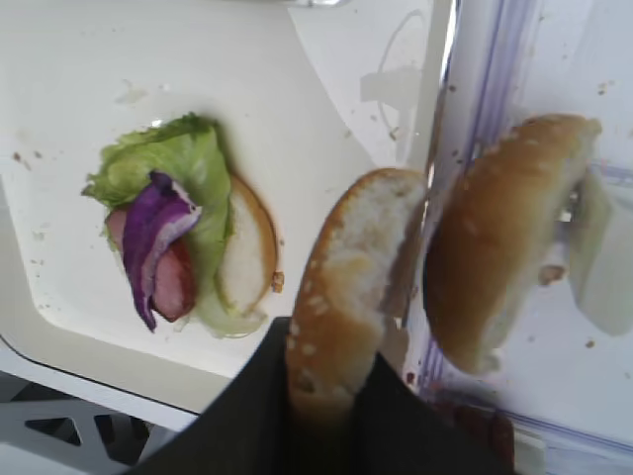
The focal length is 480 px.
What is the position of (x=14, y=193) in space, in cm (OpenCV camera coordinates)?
(-17.8, -1.7, 28.5)

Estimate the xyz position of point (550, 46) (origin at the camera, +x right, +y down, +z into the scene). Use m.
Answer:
(0.082, -0.063, 0.173)

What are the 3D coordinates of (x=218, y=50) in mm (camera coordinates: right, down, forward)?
(-43, -74, 208)

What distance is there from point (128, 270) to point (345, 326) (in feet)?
0.564

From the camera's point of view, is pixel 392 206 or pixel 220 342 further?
pixel 220 342

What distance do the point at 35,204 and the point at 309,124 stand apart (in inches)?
7.08

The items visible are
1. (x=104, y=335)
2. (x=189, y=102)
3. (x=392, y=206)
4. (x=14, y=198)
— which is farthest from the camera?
(x=104, y=335)

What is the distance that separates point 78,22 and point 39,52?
31mm

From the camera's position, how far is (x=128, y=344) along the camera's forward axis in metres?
0.315

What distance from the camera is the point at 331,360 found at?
0.081 meters

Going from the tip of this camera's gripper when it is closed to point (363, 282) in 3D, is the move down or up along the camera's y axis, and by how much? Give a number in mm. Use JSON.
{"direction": "up", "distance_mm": 22}

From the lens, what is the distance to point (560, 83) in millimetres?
177

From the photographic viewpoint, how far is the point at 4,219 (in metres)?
0.292

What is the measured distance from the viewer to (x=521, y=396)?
241 millimetres

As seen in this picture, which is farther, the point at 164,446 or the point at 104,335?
the point at 104,335

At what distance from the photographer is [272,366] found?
0.300 feet

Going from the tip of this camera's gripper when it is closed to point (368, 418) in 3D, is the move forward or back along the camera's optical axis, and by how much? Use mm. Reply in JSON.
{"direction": "back", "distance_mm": 44}

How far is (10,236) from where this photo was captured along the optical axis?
0.977ft

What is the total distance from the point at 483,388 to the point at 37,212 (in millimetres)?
267

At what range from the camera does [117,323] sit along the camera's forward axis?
308mm

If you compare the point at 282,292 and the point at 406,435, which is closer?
the point at 406,435

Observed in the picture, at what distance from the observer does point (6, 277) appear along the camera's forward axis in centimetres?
30.3

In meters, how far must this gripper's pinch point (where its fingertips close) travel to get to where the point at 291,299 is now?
0.139

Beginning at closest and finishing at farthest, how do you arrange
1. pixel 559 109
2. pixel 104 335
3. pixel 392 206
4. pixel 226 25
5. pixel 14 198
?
pixel 392 206, pixel 559 109, pixel 226 25, pixel 14 198, pixel 104 335

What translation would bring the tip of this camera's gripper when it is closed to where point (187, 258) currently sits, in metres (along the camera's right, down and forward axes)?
(-0.057, -0.017, 0.091)

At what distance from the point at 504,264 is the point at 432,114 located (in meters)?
0.077

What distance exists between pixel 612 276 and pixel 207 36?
198mm
